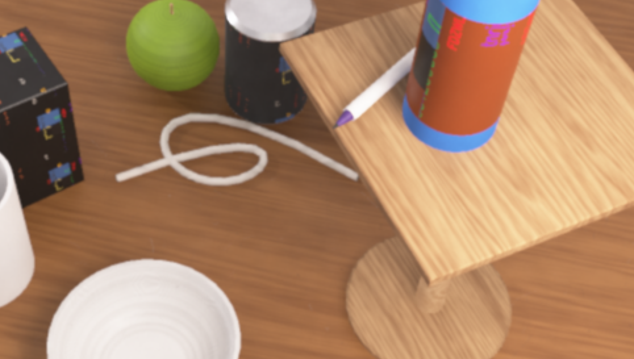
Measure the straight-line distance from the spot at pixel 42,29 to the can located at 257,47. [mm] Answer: approx 242 millimetres
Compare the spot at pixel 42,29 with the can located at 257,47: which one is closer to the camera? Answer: The can located at 257,47 is nearer.
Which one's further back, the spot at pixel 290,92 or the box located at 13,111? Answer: The spot at pixel 290,92 is more distant.
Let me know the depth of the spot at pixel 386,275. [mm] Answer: Estimated at 820 millimetres.
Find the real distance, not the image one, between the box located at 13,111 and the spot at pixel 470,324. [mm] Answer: Just about 377 millimetres.
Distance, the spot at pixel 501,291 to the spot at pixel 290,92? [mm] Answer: The distance is about 244 millimetres.
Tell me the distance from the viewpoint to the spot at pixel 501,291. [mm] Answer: Roughly 819 millimetres.
